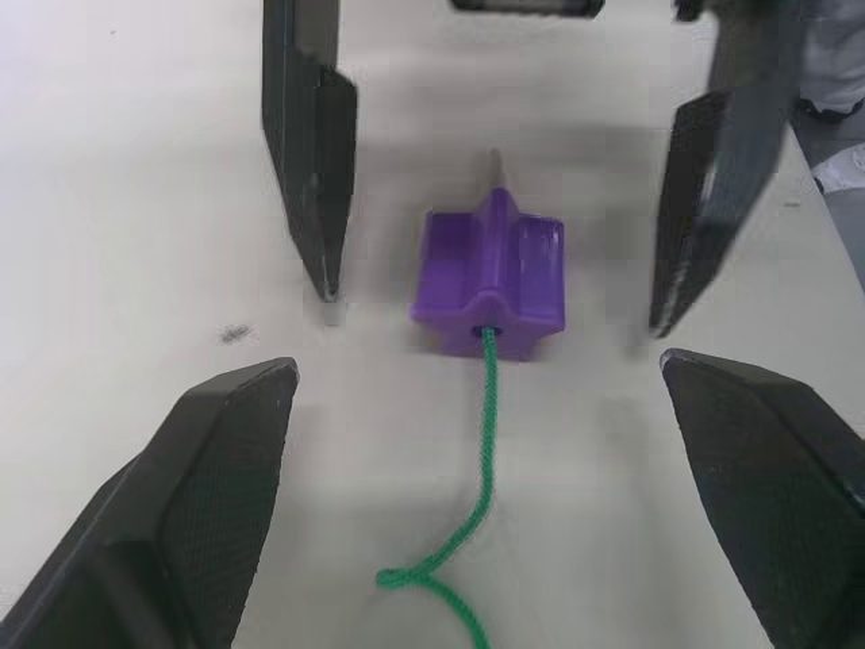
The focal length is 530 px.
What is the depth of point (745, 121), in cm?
9.4
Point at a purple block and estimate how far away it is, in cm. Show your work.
Position in the image: (493, 269)
Edges: (421, 273), (562, 273)
Span in pixels = 562 - 421 = 141 px
Actual span ≈ 3.0 cm
Depth = focal length · actual span / span in pixels = 530 · 3.0 / 141 = 11.3 cm
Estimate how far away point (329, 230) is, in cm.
11.1
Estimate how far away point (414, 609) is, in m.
0.097
